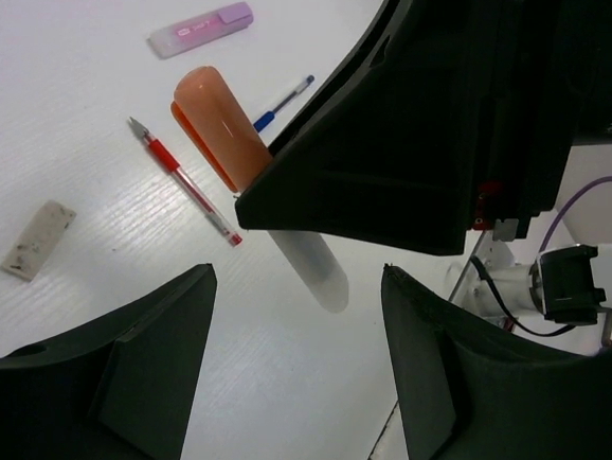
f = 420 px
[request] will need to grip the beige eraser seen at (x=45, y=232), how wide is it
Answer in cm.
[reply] 2.1 cm
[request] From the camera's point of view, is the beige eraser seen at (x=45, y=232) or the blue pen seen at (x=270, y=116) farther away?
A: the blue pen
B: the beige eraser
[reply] A
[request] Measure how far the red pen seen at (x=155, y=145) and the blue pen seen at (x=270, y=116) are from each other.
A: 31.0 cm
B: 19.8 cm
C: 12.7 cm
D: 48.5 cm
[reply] C
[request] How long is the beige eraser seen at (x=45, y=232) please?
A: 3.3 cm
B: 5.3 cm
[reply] B
